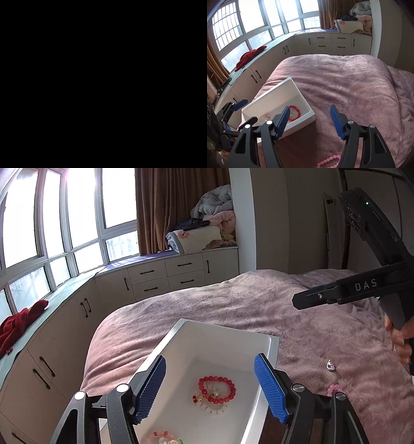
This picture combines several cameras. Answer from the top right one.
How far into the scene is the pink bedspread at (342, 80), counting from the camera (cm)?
roughly 35.6 centimeters

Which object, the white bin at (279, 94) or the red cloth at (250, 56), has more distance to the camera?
the red cloth

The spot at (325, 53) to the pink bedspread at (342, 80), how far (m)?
roughly 1.222 meters

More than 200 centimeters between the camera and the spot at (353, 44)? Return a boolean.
false

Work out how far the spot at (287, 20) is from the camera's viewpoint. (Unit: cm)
roughly 159.2 centimeters

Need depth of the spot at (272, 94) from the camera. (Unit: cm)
roughly 29.9 centimeters

